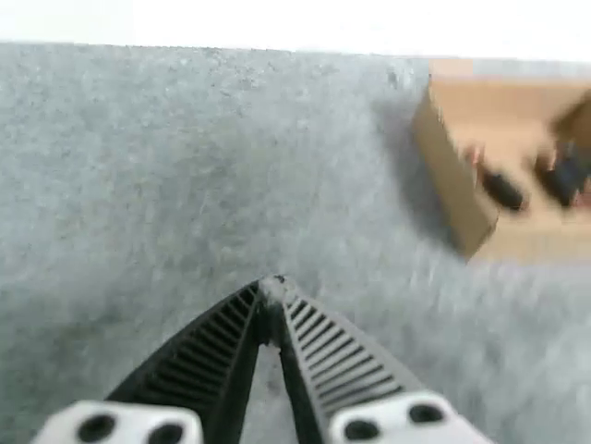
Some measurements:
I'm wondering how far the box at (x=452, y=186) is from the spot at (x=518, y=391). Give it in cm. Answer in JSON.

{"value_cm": 13.9}

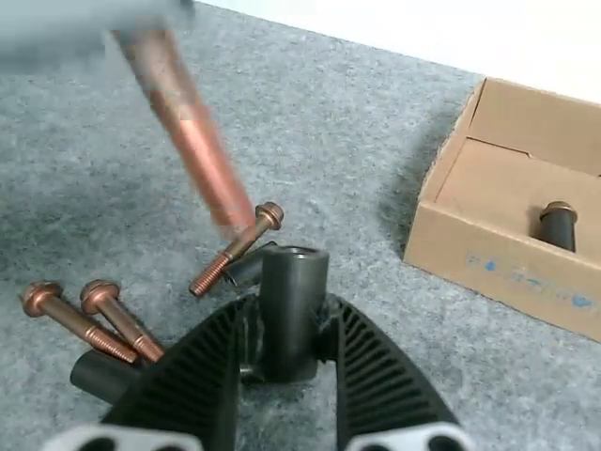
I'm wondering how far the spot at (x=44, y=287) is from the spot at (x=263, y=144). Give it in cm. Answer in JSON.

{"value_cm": 17.8}

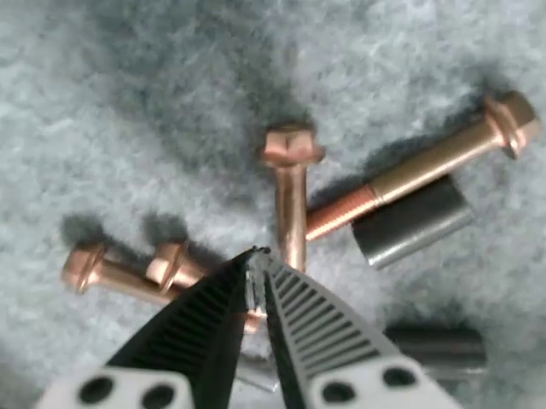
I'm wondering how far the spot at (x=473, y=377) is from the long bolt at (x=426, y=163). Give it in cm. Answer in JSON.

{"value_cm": 8.7}

